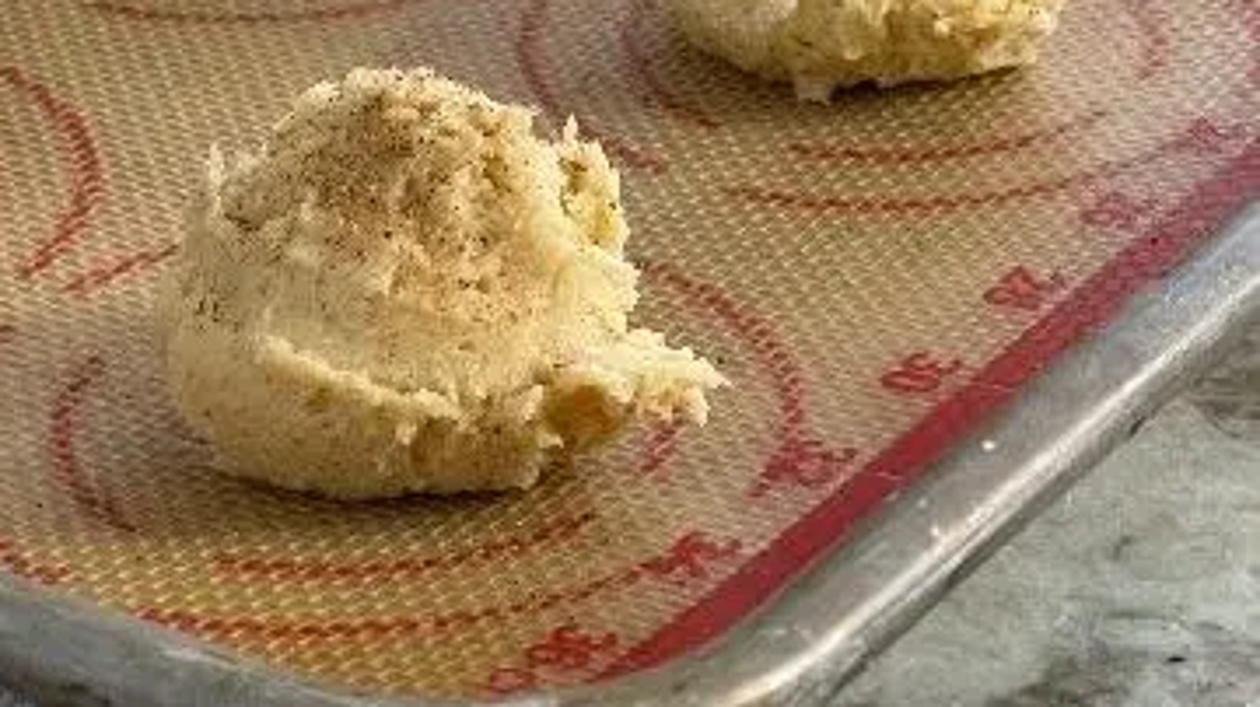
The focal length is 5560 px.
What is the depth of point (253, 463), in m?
0.52
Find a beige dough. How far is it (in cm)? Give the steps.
Pixel: (411, 295)
Endpoints: (173, 281), (719, 379)
Size in the image = √((719 − 173)² + (379 − 281)²) = 555 px
Physical size ≈ 5.2 cm
Depth = focal length × physical size / size in the image = 5560 × 5.2 / 555 = 52.1 cm
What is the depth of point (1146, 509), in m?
0.52
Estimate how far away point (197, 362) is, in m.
0.52
